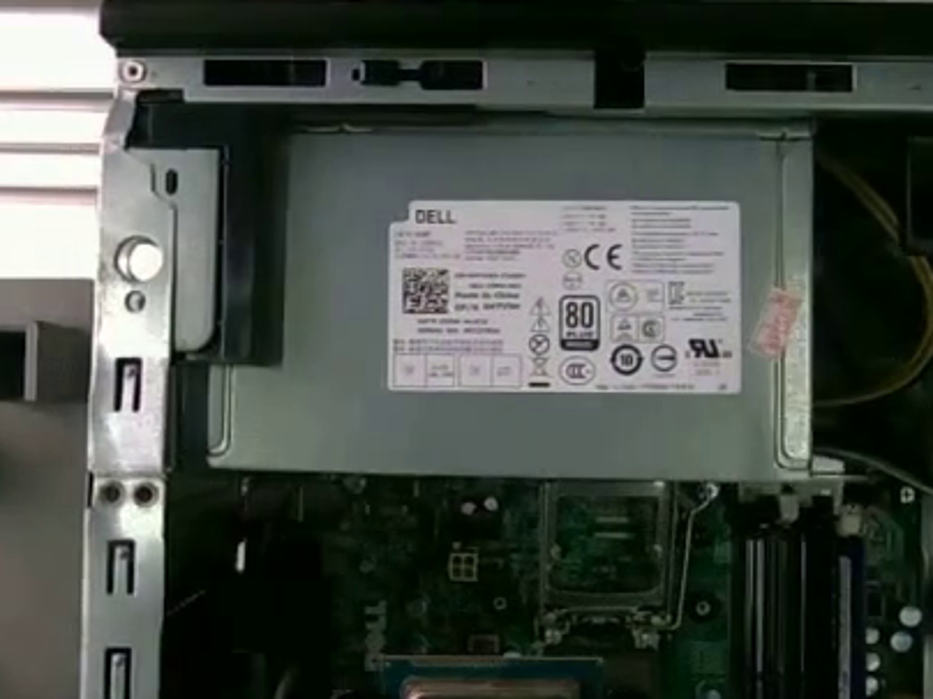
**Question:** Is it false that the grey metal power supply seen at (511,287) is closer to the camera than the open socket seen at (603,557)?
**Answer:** no

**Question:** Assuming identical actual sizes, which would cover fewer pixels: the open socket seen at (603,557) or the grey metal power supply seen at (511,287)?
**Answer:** the open socket

